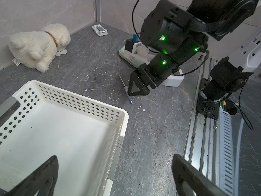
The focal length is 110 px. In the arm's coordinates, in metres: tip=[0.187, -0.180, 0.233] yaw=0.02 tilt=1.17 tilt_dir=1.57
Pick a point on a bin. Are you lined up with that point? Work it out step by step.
Bin: at (75, 134)
Spot straight below the gripper: (111, 183)
Gap right in the image: about -0.103 m
Gap up in the image: about 0.119 m
Image right, in the arm's axes = (cos(yaw), sin(yaw)) = (cos(0.02), sin(0.02)) = (1.000, 0.020)
Image up, in the arm's axes = (-sin(yaw), cos(yaw)) = (-0.020, 1.000)
Move = gap right * image right + gap up * image up = -0.103 * (1.000, 0.020) + 0.119 * (-0.020, 1.000) = (-0.105, 0.117) m
Goal = tip + move = (0.187, -0.180) + (-0.105, 0.117) = (0.082, -0.063) m
Length of the move = sqrt((-0.105)^2 + 0.117^2) = 0.157 m
Lined up (within 0.02 m)? 0.157 >= 0.02, so no
